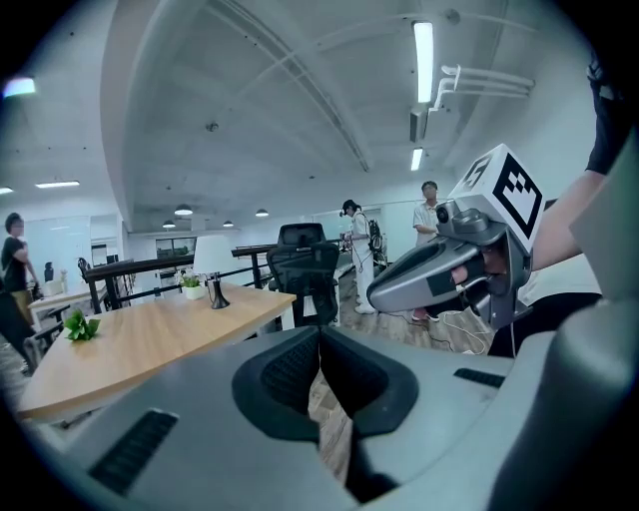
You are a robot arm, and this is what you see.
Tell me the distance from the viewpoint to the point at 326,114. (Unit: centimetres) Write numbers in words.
two hundred forty-nine centimetres
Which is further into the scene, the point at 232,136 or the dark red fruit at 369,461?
no dark red fruit in this image
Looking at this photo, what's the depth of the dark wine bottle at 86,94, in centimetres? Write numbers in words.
can't see any dark wine bottle
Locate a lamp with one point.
211,266
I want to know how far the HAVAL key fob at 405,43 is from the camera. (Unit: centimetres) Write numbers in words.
not visible
